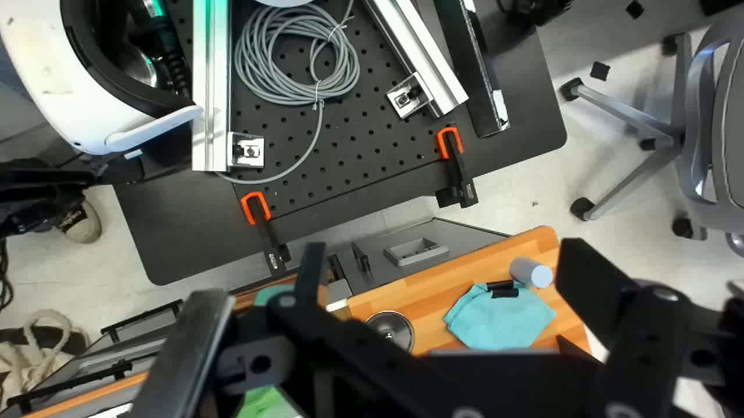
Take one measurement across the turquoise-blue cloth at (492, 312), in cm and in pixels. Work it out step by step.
Actual size ≈ 15.2 cm
Edge pixels: (468, 291), (529, 345)
Size in the image = √((529 - 468)² + (345 - 291)²) = 81 px
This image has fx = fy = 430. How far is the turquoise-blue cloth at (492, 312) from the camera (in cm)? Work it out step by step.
Distance from the camera = focal length · actual size / size in the image = 430 · 15.2 / 81 = 80.7 cm
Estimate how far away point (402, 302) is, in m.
0.756
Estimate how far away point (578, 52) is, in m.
1.359
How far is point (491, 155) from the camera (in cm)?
61.2
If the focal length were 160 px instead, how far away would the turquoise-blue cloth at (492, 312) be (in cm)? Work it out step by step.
Distance from the camera = focal length · actual size / size in the image = 160 · 15.2 / 81 = 30.0 cm
